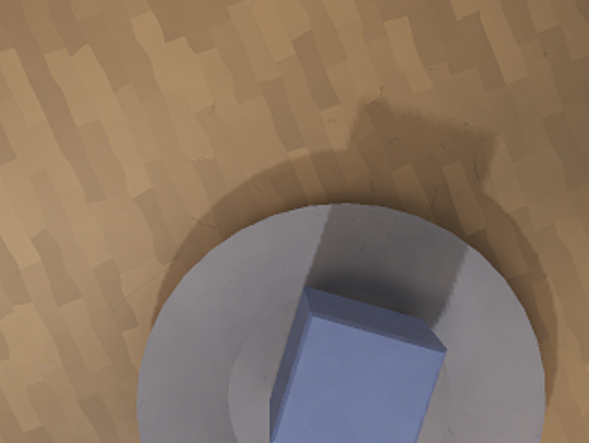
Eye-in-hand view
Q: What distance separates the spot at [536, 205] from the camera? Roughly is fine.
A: 33 centimetres
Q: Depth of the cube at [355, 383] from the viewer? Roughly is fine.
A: 28 centimetres
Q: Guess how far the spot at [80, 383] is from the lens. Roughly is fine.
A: 33 centimetres
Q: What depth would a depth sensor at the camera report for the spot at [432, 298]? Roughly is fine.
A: 32 centimetres
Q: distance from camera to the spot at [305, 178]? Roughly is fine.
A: 33 centimetres
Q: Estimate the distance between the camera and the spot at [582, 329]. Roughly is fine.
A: 34 centimetres
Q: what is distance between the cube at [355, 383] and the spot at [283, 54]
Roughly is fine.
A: 12 centimetres
